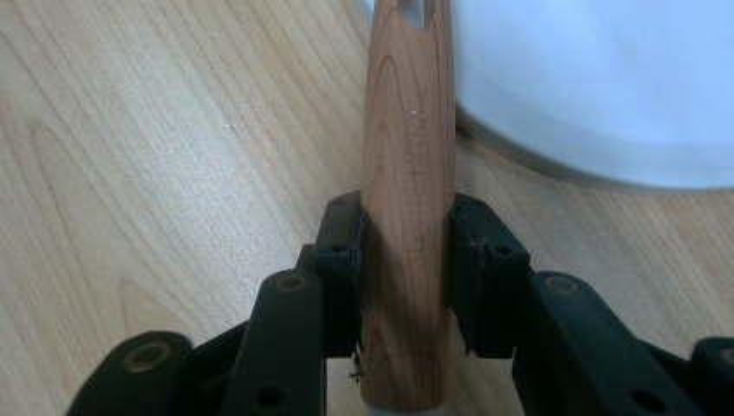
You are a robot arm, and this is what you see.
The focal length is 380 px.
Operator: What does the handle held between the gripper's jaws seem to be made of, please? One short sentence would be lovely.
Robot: The handle seems to be made of wood.
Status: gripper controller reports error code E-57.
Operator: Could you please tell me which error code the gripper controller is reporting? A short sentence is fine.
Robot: The gripper controller is reporting error code E-57.
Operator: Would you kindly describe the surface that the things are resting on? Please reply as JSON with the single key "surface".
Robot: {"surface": "light surface with a wood-grain pattern"}
Operator: need distance the spot at pixel (208, 286) to the wooden utensil handle located at (409, 174)
Robot: Roughly 74 millimeters in a straight line.
Operator: If you measured from the camera, how much farther would the spot at pixel (655, 305) be than the wooden utensil handle located at (409, 174)?
Robot: 29 millimeters behind.
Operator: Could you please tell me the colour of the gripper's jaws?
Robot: Black
